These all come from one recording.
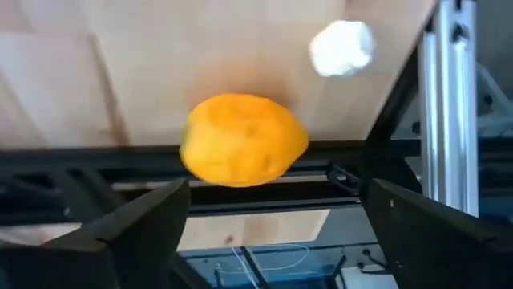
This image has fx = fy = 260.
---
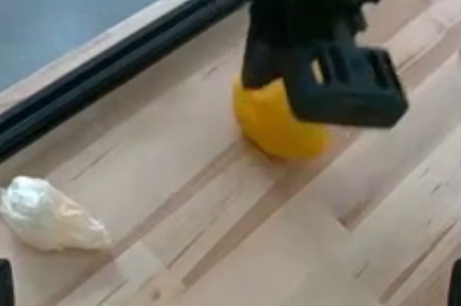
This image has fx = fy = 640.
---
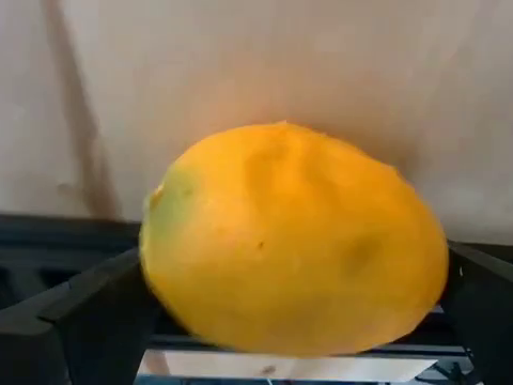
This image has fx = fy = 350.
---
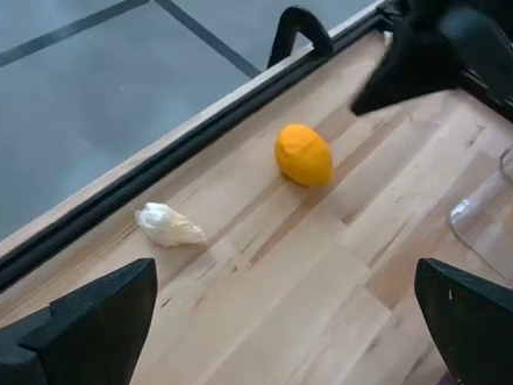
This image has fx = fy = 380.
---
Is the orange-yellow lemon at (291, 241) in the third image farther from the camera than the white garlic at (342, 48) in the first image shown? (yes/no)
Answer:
no
